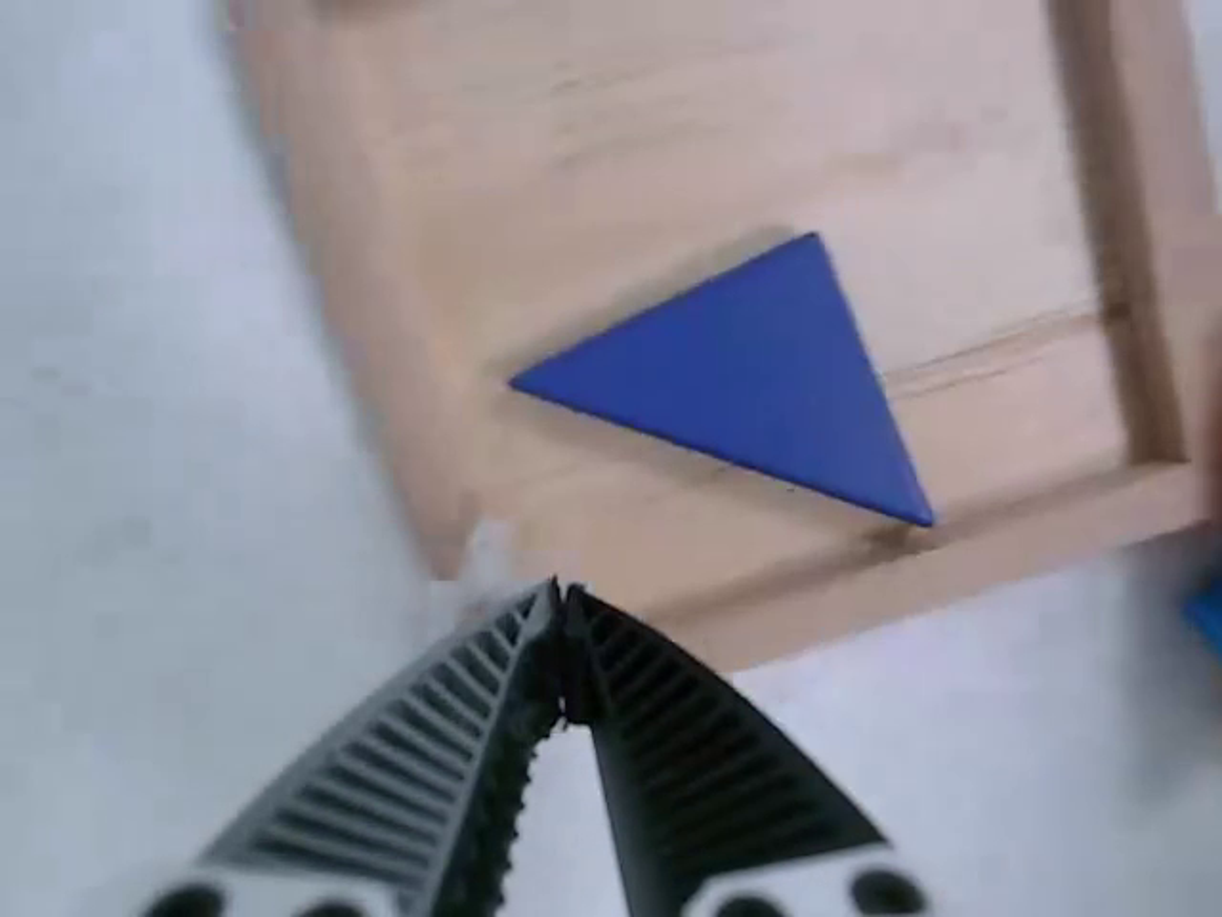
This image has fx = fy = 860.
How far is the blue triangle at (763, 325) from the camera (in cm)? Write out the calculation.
Actual size: about 3.3 cm
Edges: (720, 457), (792, 239)
Size in pixels = sqrt((792 - 720)^2 + (457 - 239)^2) = 230 px
Depth = focal length * actual size / size in pixels = 860 * 3.3 / 230 = 12.3 cm
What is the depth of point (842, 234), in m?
0.126
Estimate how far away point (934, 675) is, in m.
0.137
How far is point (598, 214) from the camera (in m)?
0.126
